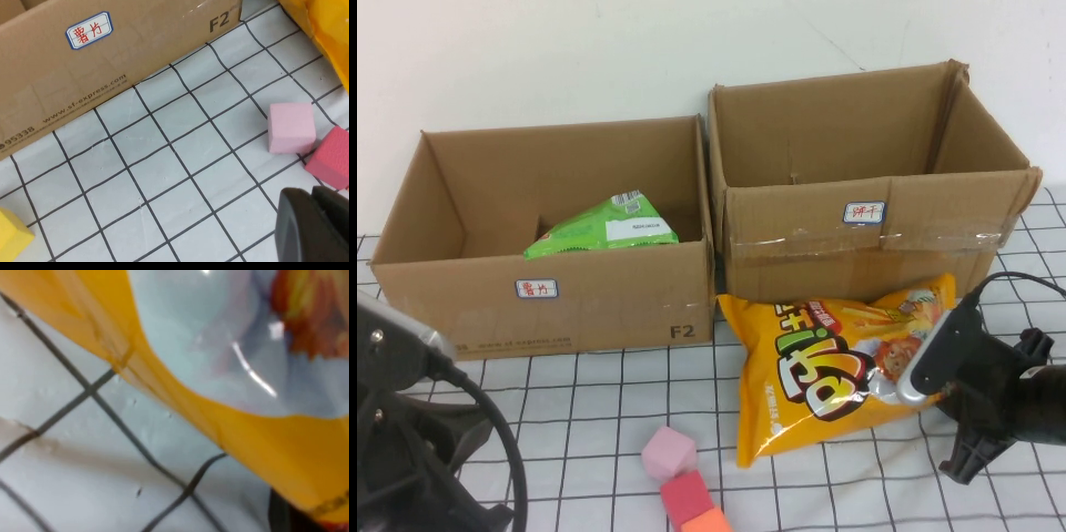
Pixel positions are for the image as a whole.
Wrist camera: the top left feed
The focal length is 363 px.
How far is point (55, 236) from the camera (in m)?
0.345
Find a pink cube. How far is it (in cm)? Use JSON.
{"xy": [292, 128], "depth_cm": 32.9}
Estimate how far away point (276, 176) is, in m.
0.346
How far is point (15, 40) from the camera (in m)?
0.266
